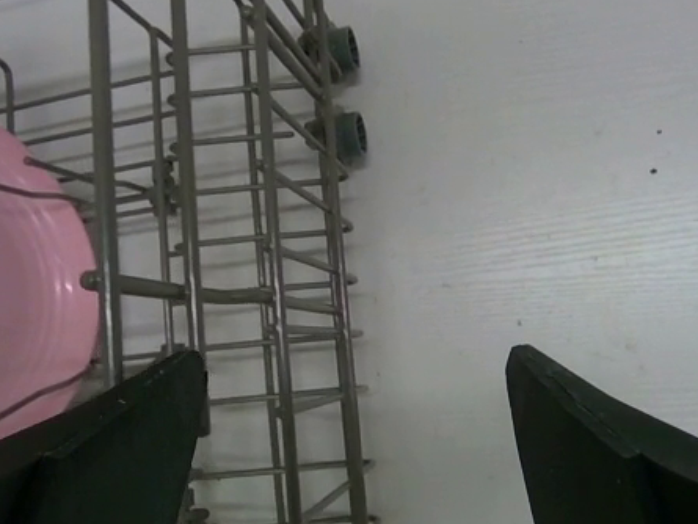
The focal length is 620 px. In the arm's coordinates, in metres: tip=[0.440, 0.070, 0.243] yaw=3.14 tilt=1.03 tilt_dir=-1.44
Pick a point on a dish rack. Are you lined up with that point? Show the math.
Dish rack: at (298, 267)
Going straight down, the gripper lands at: (453, 365)
Error right in the image ≈ -0.091 m
Error up in the image ≈ 0.060 m
Image right, in the arm's axes = (cos(yaw), sin(yaw)) = (cos(3.14), sin(3.14)) = (-1.000, 0.002)
Image up, in the arm's axes = (-sin(yaw), cos(yaw)) = (-0.002, -1.000)
Move = error right × image right + error up × image up = -0.091 × (-1.000, 0.002) + 0.060 × (-0.002, -1.000) = (0.091, -0.060) m
New position = tip + move = (0.440, 0.070) + (0.091, -0.060) = (0.531, 0.010) m
Distance to move = √(0.091² + (-0.060)²) = 0.109 m
Lined up (within 0.02 m)? 0.109 ≥ 0.02, so no
